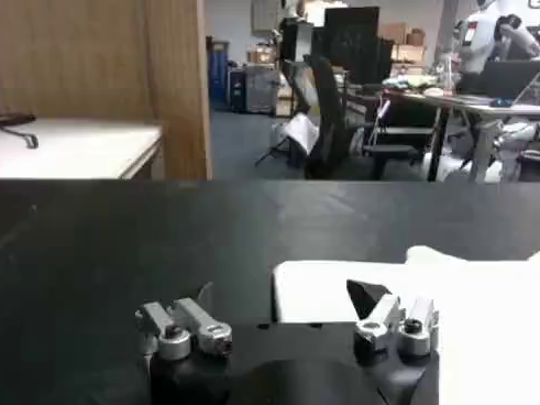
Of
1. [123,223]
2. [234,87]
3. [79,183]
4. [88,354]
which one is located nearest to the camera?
[88,354]

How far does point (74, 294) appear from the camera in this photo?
30.1cm

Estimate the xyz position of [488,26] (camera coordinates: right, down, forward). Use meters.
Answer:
(1.460, -1.170, 2.425)

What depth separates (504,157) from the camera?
2.862 meters

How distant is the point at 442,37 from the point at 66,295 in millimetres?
7583

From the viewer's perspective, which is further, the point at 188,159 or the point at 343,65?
the point at 343,65

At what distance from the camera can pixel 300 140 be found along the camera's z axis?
3.352 meters

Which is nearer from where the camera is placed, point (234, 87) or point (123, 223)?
point (123, 223)

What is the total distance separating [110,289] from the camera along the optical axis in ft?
1.014

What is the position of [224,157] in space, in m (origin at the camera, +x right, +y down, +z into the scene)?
(-0.479, -0.472, 3.850)

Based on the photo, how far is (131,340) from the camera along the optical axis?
25.4 centimetres

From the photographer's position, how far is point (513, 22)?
229.0 cm

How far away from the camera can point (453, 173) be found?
267.7 centimetres

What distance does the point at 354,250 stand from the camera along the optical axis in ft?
1.251

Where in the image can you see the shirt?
(488,318)

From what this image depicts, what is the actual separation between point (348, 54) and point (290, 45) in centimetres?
103.4

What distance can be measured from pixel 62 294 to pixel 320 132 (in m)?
1.674

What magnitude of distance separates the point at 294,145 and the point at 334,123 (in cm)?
201.2
